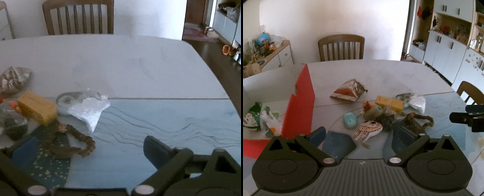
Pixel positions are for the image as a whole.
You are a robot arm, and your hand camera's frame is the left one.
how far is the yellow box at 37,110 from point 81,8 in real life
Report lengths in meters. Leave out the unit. 0.979
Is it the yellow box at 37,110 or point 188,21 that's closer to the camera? yellow box at 37,110
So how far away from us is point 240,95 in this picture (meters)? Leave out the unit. 1.521
